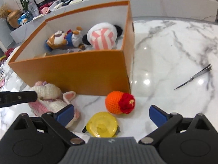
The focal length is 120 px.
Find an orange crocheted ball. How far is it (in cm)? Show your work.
Location: (118, 102)
Edge pixels: (105, 103), (135, 103)
Span in the image = 135 − 105 = 30 px
Actual span ≈ 4.9 cm
Depth = focal length × actual span ÷ span in the image = 120 × 4.9 ÷ 30 = 19.6 cm
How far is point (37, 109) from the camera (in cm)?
18.4
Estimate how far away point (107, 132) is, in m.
0.178
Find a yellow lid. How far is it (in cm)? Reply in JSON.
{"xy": [101, 124], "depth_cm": 18.7}
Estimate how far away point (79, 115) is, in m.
0.219
